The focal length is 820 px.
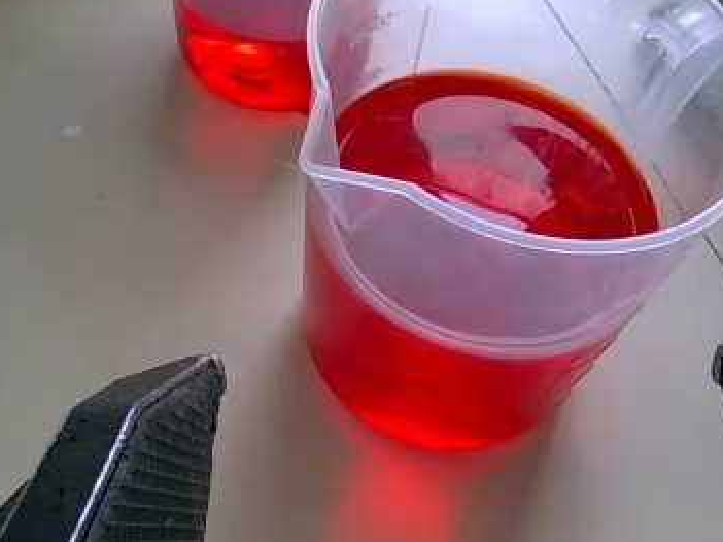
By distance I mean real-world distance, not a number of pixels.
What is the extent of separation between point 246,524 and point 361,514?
31 millimetres

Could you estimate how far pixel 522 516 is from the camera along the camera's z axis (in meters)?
0.227

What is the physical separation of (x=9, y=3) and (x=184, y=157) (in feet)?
0.297

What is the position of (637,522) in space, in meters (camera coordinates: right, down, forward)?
(0.078, 0.071, 0.230)

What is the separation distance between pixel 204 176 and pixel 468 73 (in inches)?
3.95

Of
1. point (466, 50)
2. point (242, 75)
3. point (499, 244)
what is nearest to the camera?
point (499, 244)

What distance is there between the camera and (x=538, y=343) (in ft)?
0.567

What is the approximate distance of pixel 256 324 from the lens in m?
0.249

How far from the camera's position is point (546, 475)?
0.768ft

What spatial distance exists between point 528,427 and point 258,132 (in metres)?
0.135

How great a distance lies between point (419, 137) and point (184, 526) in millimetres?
141

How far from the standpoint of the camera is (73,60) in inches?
11.63

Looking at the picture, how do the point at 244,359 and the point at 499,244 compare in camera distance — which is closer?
the point at 499,244

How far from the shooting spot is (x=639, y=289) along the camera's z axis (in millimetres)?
160

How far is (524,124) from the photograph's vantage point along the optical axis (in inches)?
8.48

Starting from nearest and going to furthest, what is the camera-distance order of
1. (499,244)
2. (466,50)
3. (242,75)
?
(499,244) < (466,50) < (242,75)

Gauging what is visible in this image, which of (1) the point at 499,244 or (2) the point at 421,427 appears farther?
(2) the point at 421,427

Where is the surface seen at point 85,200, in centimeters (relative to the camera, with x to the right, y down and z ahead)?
(-8.6, -2.1, 26.5)

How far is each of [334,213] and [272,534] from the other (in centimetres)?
10.1

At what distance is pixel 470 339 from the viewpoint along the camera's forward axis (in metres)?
0.173

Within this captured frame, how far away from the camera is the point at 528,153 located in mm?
215

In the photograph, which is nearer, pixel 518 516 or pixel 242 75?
pixel 518 516

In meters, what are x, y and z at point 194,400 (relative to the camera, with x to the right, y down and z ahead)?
(-0.019, 0.015, 0.095)
